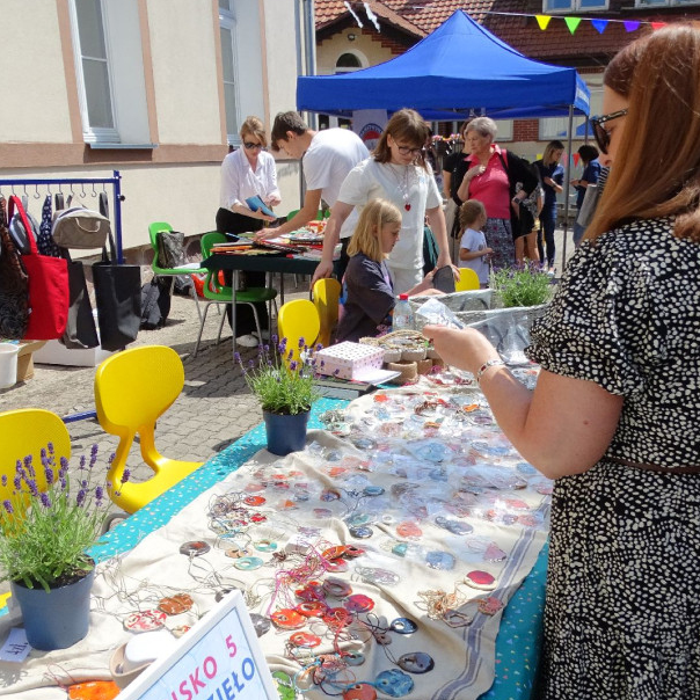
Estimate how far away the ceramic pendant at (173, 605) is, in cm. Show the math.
Opposite edges: (159, 609), (192, 599)
Physical size ≈ 7.4 cm
Size in the image = sqrt((192 - 159)^2 + (609 - 599)^2) = 34 px
Focal length ≈ 740 px
Distance = focal length * physical size / size in the image = 740 * 7.4 / 34 = 161.1 cm
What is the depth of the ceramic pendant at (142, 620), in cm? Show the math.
Opposite edges: (123, 625), (166, 617)
Physical size ≈ 8.7 cm
Size in the image = sqrt((166 - 123)^2 + (625 - 617)^2) = 44 px
Distance = focal length * physical size / size in the image = 740 * 8.7 / 44 = 146.3 cm
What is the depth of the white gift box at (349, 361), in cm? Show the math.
Opposite edges: (315, 356), (382, 364)
Physical size ≈ 27.8 cm
Size in the image = sqrt((382 - 315)^2 + (364 - 356)^2) = 67 px
Distance = focal length * physical size / size in the image = 740 * 27.8 / 67 = 307.0 cm
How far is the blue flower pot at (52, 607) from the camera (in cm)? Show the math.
Opposite edges: (11, 588), (92, 588)
Physical size ≈ 15.0 cm
Size in the image = 92 - 11 = 81 px
Distance = focal length * physical size / size in the image = 740 * 15.0 / 81 = 137.0 cm
